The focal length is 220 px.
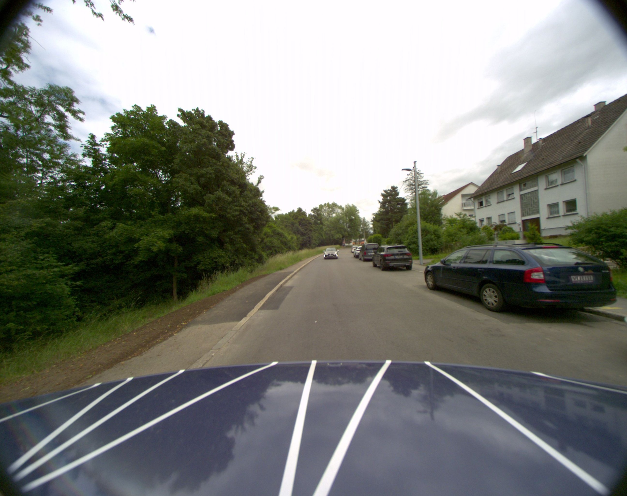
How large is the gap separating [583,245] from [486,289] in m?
6.49

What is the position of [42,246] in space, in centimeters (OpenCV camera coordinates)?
(-1573, -24, 1274)

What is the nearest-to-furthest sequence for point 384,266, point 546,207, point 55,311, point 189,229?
point 55,311
point 384,266
point 189,229
point 546,207

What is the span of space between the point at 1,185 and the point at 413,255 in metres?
27.5

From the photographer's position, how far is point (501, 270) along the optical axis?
4934mm

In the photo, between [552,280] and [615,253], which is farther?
[615,253]

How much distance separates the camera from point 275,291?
839 cm

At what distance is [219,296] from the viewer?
30.4 ft

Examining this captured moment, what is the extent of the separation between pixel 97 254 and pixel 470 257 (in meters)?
22.3

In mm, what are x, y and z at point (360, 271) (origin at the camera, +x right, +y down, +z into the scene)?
(3810, 1746, 18189)

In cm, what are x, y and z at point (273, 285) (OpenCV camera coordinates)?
(-181, 154, 961)

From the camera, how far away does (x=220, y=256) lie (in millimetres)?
13607

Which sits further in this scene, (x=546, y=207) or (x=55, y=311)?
(x=546, y=207)

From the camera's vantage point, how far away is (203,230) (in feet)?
41.7

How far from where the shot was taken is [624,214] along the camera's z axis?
1752cm

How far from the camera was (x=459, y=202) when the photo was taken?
129 ft

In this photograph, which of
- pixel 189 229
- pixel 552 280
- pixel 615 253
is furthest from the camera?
pixel 189 229

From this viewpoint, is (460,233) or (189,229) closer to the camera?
(189,229)

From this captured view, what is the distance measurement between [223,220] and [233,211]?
8.00 feet

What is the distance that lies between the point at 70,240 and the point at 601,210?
36.2 metres

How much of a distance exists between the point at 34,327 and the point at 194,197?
8318mm

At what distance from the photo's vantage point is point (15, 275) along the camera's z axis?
25.0ft

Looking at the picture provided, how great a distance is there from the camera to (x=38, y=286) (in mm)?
7538
